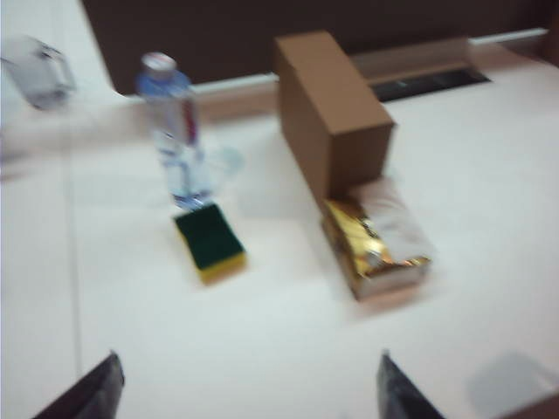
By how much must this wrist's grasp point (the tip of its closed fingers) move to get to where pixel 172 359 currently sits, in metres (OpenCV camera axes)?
(-0.130, 0.143, 0.390)

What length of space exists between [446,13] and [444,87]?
0.534 feet

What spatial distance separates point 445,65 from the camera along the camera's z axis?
93.6 cm

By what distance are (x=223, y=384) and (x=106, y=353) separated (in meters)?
0.149

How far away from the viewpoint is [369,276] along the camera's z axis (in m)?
0.504

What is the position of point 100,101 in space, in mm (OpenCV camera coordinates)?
(-371, -218, 796)

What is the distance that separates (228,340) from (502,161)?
57.9 cm

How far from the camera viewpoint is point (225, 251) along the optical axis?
0.551 metres

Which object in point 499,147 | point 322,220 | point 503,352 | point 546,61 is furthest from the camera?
point 546,61

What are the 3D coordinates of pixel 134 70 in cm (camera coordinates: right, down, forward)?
(-28.2, -25.9, 73.4)

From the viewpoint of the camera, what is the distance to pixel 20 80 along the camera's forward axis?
0.716m

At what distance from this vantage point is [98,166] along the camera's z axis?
0.685 metres

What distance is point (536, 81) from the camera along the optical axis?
0.908 meters

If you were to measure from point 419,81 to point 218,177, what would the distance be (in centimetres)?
52.2

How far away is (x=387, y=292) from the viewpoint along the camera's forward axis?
0.549 metres

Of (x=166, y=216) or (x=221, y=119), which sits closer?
(x=166, y=216)

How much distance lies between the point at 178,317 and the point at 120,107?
1.552ft

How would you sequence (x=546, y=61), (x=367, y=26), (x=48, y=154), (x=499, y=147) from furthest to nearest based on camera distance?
(x=546, y=61), (x=367, y=26), (x=499, y=147), (x=48, y=154)

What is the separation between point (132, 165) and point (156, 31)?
9.35 inches

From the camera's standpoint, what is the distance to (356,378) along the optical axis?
47.7 centimetres

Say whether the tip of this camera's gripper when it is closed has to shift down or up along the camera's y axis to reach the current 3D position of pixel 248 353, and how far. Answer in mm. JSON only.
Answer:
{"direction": "down", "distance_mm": 140}

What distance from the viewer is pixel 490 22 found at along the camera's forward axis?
3.101 ft

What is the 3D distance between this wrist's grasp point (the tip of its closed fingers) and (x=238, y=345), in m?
0.428

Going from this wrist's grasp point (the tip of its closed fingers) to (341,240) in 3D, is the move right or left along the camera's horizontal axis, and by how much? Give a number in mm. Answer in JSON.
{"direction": "right", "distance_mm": 85}

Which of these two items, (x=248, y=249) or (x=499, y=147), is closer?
(x=248, y=249)

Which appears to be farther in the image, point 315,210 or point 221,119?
point 221,119

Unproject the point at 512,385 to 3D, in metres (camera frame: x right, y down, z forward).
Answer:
(0.269, 0.209, 0.476)
